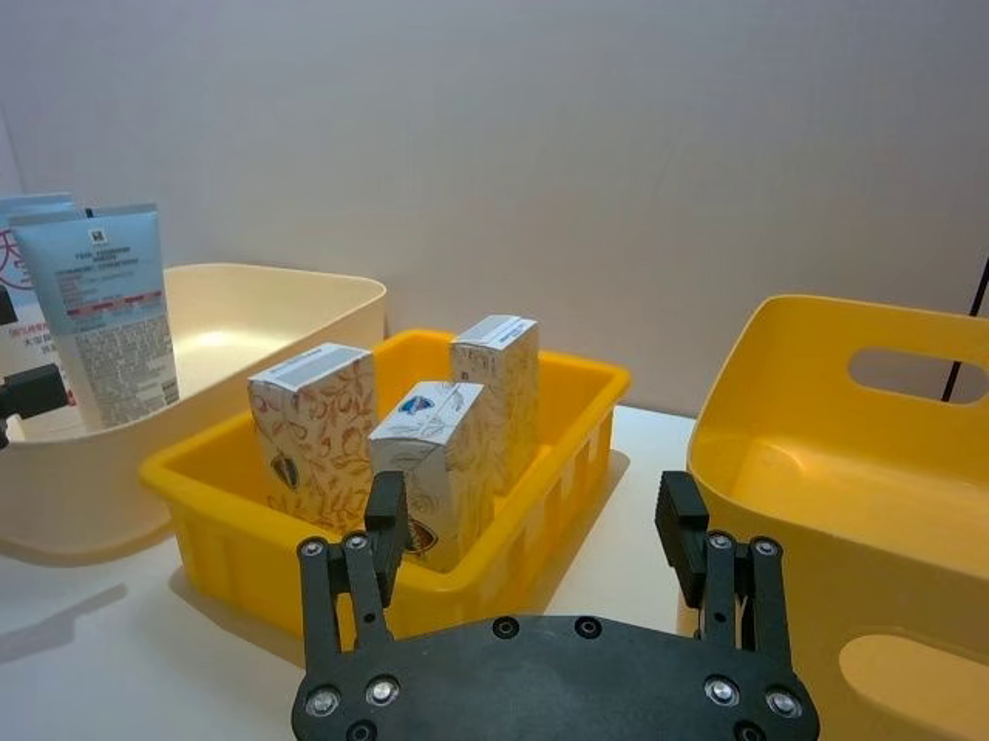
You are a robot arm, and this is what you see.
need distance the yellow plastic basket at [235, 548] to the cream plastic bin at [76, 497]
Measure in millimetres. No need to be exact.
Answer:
105 mm
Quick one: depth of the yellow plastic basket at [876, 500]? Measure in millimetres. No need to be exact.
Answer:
400 mm
